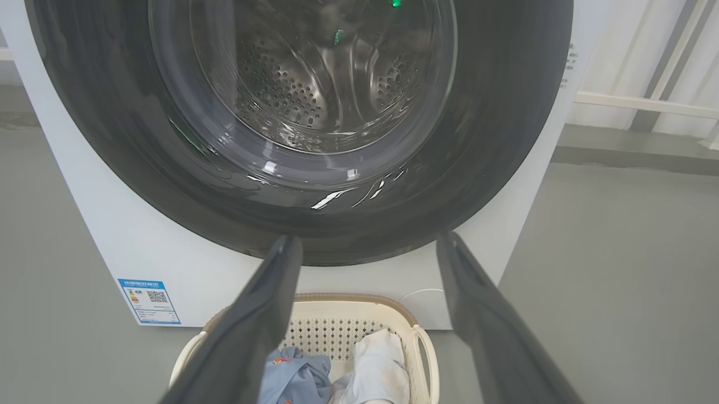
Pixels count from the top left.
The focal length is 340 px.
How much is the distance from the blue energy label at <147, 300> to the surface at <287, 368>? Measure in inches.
about 10.5 in
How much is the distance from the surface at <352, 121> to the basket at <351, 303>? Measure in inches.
about 10.5 in
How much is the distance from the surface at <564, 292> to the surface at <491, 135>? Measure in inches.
about 20.6 in
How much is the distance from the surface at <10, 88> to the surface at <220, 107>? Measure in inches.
about 52.4 in
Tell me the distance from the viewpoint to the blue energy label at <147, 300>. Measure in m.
about 0.535 m
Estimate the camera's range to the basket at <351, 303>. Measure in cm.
about 51.3 cm
